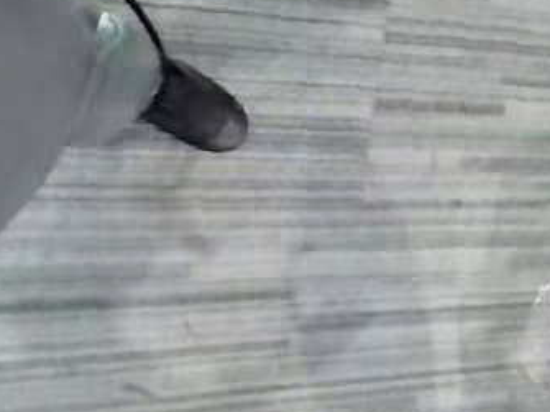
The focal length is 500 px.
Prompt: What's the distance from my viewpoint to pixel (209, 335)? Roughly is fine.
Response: 64 cm

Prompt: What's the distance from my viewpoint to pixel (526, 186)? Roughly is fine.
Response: 74 cm

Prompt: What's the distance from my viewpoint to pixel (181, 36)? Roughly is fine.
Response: 57 cm

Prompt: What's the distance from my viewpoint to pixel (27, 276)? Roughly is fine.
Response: 55 cm

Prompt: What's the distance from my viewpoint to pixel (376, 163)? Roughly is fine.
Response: 67 cm

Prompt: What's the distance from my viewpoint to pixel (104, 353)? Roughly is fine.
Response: 60 cm

